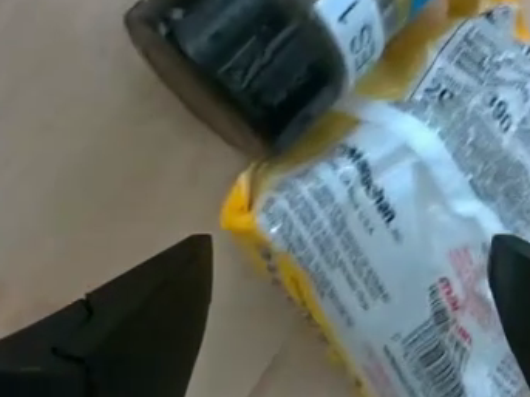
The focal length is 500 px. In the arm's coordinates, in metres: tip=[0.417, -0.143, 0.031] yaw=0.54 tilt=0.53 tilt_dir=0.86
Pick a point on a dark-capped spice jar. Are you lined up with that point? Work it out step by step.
Dark-capped spice jar: at (292, 10)
Going straight down, the gripper lands at: (355, 253)
Offset right in the picture ≈ -0.015 m
Offset up in the picture ≈ 0.050 m
Picture right, in the arm's axes = (cos(yaw), sin(yaw)) = (cos(0.54), sin(0.54)) = (0.858, 0.514)
Picture up, in the arm's axes = (-sin(yaw), cos(yaw)) = (-0.514, 0.858)
Move = offset right * picture right + offset up * picture up = -0.015 * (0.858, 0.514) + 0.050 * (-0.514, 0.858) = (-0.039, 0.035) m
New position = tip + move = (0.417, -0.143) + (-0.039, 0.035) = (0.378, -0.108) m
Distance to move = sqrt((-0.039)^2 + 0.035^2) = 0.052 m
Lined up (within 0.02 m)? 0.052 >= 0.02, so no
